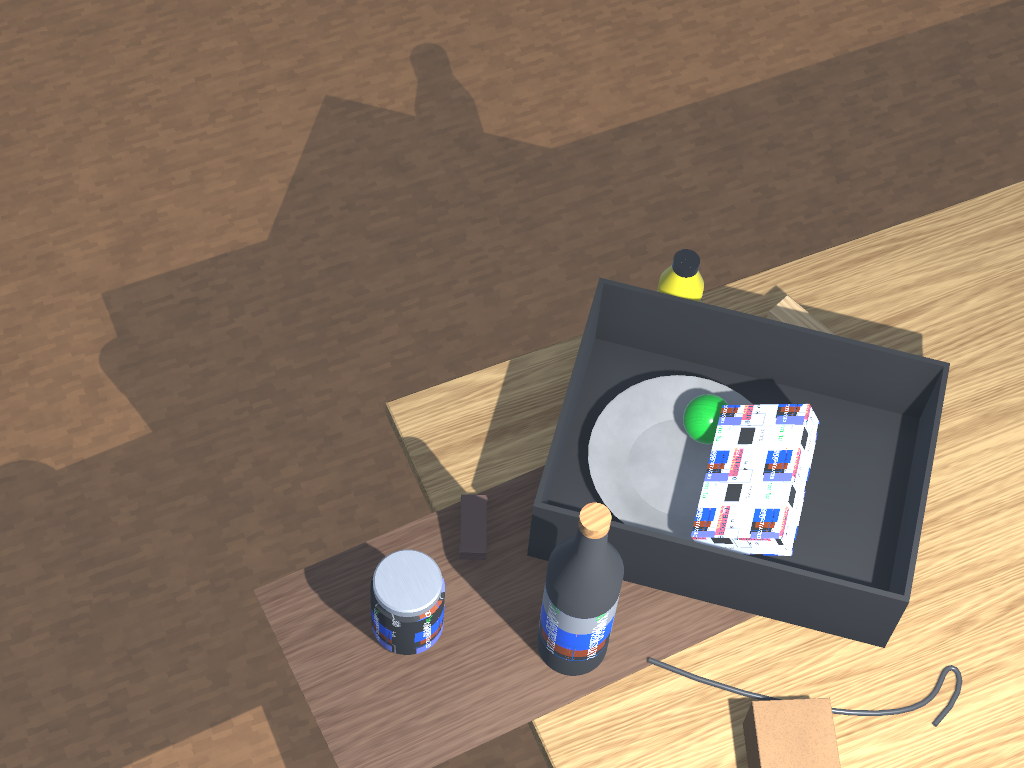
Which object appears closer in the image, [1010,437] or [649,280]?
[1010,437]

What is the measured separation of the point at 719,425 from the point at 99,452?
4.242ft

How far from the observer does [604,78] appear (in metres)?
3.509

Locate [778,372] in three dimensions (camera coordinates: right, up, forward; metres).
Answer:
(0.308, 0.013, 2.227)

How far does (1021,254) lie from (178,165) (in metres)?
1.584

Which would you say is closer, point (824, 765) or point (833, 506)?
point (824, 765)

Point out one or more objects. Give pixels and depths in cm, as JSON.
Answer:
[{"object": "jar", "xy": [407, 602], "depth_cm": 196.7}, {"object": "box", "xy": [757, 478], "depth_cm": 206.9}]

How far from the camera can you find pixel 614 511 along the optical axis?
2.125 meters

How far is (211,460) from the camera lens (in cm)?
307.3

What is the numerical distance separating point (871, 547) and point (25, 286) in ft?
5.445

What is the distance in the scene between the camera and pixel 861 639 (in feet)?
6.834

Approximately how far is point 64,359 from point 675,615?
142.7 cm

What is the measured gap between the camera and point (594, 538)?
182.0cm

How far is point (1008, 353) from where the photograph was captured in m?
2.288

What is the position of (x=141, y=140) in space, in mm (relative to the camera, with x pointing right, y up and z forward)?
(-651, 428, 3389)

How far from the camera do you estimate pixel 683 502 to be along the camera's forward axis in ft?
7.079

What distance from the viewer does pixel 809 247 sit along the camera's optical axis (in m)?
3.338
